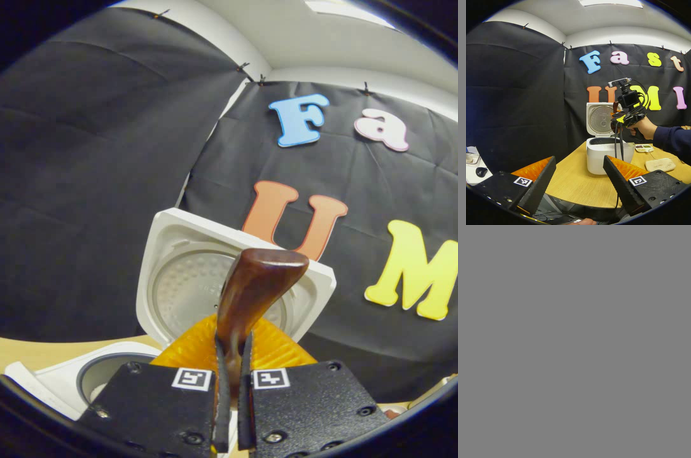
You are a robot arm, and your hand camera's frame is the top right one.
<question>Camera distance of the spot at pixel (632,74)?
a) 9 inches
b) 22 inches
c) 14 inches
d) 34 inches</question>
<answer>d) 34 inches</answer>
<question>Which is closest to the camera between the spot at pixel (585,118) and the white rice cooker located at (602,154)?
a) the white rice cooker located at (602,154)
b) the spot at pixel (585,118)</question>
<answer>a) the white rice cooker located at (602,154)</answer>
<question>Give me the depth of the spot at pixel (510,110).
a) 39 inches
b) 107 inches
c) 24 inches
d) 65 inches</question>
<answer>c) 24 inches</answer>
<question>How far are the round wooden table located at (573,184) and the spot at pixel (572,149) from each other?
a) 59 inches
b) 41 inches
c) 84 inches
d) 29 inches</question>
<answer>d) 29 inches</answer>
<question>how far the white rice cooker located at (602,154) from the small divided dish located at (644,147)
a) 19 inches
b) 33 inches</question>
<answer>a) 19 inches</answer>
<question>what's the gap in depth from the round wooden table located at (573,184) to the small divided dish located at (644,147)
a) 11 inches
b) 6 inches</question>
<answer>a) 11 inches</answer>
